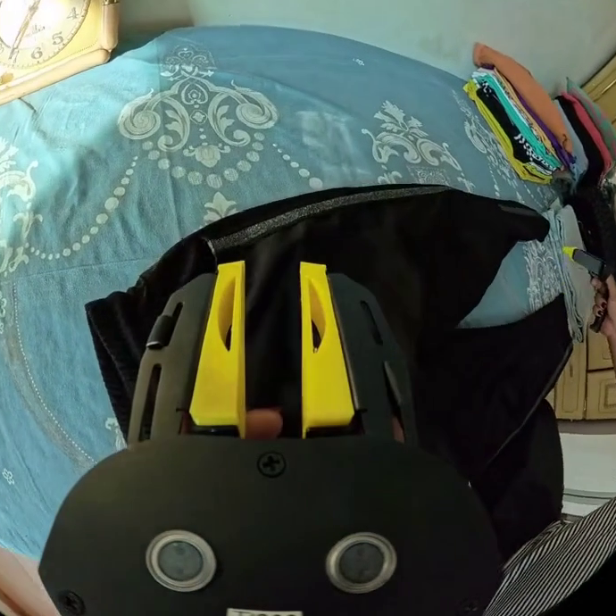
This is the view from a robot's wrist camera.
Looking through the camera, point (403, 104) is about 434 millimetres away.
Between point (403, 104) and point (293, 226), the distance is 462 millimetres.
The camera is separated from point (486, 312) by 406 millimetres.
